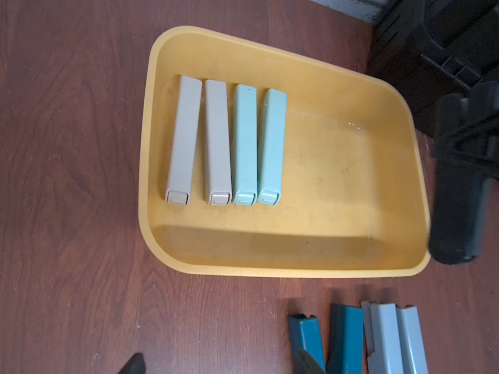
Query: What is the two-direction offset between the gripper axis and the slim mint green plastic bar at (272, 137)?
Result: 6.1 cm to the right, then 3.6 cm up.
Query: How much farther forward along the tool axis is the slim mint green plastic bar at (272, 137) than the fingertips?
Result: ~25.1 cm.
